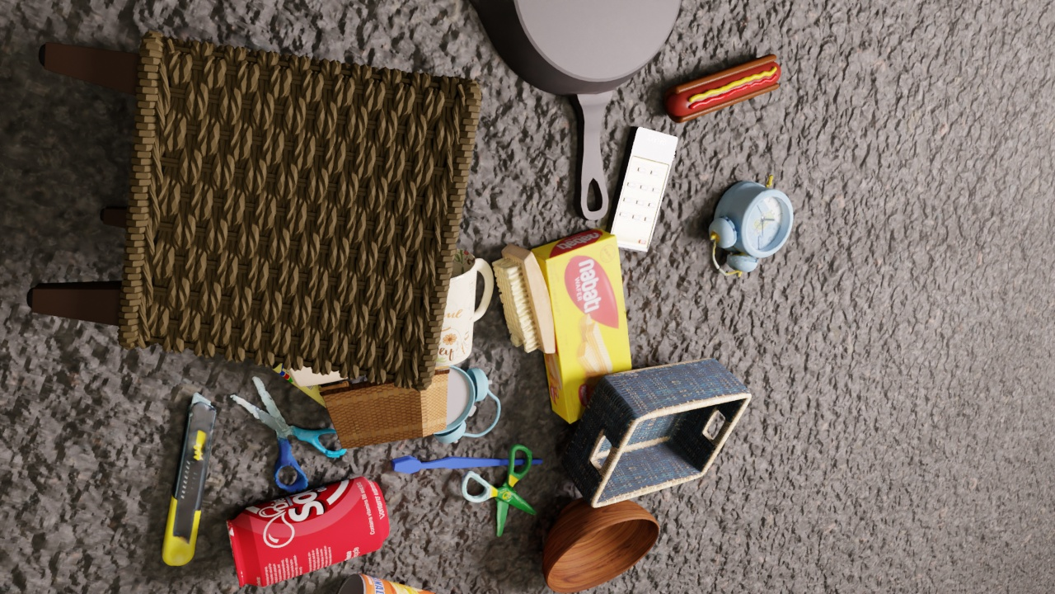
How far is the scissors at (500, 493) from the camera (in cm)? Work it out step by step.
Edges: (463, 496), (531, 452)
Real size across the view ≈ 9.3 cm
Size in pixels = √((531 − 463)² + (496 − 452)²) = 81 px
Focal length ≈ 760 px
Depth = focal length × real size ÷ size in pixels = 760 × 9.3 ÷ 81 = 87.3 cm
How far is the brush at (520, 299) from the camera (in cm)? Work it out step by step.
Edges: (512, 244), (538, 349)
Real size across the view ≈ 11.2 cm
Size in pixels = √((538 − 512)² + (349 − 244)²) = 108 px
Depth = focal length × real size ÷ size in pixels = 760 × 11.2 ÷ 108 = 78.8 cm
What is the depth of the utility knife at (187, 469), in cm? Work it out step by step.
Edges: (206, 398), (175, 565)
Real size across the view ≈ 15.7 cm
Size in pixels = √((206 − 175)² + (565 − 398)²) = 170 px
Depth = focal length × real size ÷ size in pixels = 760 × 15.7 ÷ 170 = 70.2 cm
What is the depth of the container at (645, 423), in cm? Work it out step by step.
Edges: (564, 453), (751, 396)
Real size across the view ≈ 22.5 cm
Size in pixels = √((751 − 564)² + (453 − 396)²) = 195 px
Depth = focal length × real size ÷ size in pixels = 760 × 22.5 ÷ 195 = 87.7 cm
